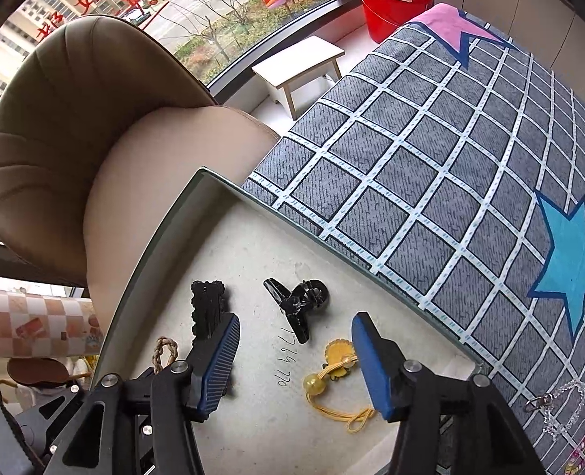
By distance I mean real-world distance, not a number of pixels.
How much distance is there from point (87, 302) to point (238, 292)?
77.6cm

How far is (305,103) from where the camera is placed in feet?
2.932

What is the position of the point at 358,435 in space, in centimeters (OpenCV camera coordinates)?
(4.4, 13.1, 12.3)

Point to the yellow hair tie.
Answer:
(334, 380)

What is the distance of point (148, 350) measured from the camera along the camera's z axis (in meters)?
0.174

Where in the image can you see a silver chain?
(561, 405)

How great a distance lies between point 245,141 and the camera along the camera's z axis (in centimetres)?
35.0

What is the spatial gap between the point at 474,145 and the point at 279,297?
0.610 ft

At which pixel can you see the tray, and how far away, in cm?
[172,222], 16.0 cm

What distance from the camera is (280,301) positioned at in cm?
14.2

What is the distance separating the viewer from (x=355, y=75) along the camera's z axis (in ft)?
0.600

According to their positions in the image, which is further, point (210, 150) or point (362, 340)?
point (210, 150)

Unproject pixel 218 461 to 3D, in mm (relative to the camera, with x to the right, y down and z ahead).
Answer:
(-63, 184, 137)

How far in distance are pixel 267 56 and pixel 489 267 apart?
0.991m

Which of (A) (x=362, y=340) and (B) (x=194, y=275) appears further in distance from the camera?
(B) (x=194, y=275)

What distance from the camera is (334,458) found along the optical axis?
0.122 meters

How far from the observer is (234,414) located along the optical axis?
5.69 inches

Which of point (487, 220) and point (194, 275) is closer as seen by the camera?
point (487, 220)

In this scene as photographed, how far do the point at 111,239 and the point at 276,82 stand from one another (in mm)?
652

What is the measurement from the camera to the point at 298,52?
70.7 cm
